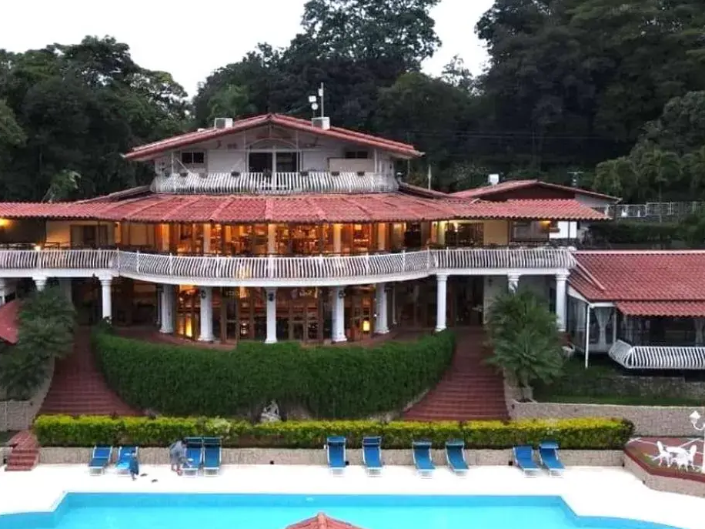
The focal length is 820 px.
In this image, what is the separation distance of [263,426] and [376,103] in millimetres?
45412

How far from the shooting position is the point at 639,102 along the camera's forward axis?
203 feet

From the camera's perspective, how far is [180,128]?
6174cm

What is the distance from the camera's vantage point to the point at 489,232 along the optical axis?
33.8m

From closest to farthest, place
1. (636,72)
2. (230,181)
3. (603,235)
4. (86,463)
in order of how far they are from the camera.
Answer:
1. (86,463)
2. (230,181)
3. (603,235)
4. (636,72)

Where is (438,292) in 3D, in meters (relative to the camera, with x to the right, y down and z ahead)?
(3.21, 1.05, 31.21)

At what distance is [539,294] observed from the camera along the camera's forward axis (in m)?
29.9

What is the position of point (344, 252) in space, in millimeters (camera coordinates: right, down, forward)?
(-328, -468, 31162)

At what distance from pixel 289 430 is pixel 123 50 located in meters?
47.7

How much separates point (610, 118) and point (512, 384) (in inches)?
1580

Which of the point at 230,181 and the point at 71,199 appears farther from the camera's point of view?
the point at 71,199

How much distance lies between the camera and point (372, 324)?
3109 centimetres

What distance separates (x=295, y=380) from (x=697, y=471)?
11637 millimetres

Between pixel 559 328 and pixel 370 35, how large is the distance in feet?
158

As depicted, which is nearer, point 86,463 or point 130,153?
point 86,463

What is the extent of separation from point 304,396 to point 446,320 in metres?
9.06

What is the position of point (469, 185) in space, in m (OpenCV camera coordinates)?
(8.69, -5.85, 61.81)

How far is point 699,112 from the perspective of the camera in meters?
53.1

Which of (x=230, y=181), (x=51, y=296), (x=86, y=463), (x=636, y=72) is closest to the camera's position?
(x=86, y=463)

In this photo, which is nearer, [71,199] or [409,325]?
[409,325]

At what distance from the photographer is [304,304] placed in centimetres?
2942

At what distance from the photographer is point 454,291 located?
33.9 meters

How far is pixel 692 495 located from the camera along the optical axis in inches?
872
